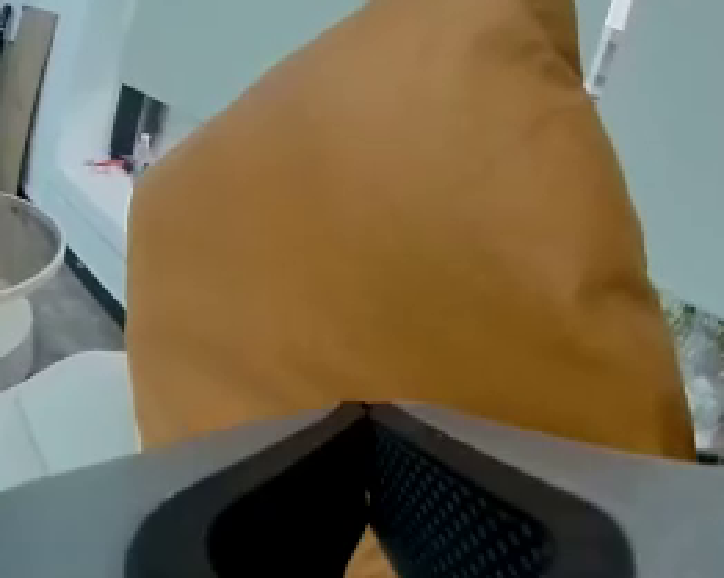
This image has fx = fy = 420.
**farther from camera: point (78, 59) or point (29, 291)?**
point (78, 59)

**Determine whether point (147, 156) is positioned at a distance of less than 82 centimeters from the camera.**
no

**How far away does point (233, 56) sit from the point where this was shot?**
about 115.2 centimeters

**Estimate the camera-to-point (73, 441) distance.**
about 73.3 centimeters

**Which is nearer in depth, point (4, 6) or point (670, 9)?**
point (670, 9)

